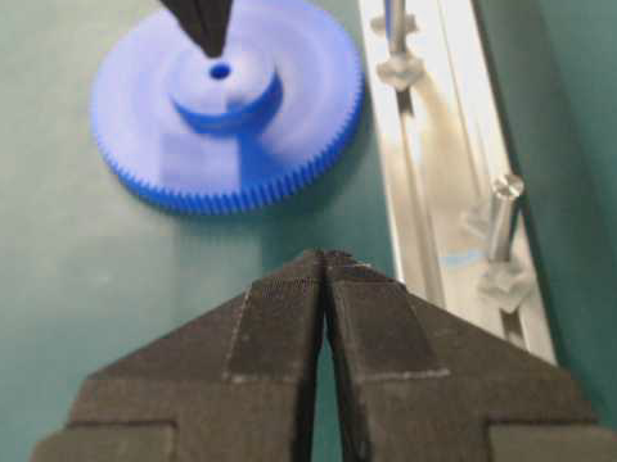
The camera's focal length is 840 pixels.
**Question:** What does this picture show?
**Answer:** A blue plastic gear and a silvery metal rail with upright posts lie on a dark green surface, with dark gripper fingers in the foreground.

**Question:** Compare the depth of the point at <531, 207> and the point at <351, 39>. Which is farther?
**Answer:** point at <351, 39>

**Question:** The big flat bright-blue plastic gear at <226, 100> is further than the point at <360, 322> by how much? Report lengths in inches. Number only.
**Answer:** 10.7

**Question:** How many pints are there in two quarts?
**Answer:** There are four pints in two quarts.

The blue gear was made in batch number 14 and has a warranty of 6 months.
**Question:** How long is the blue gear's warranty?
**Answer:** The blue gear's warranty is 6 months.

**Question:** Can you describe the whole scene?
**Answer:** A bright blue toothed gear with a raised round hub lies on a dark green surface. To its right is a slotted, silvery metal rail with metal posts standing up from it. Dark gripper fingers reach in from the bottom of the view, and another dark pointed shape comes in from the top.

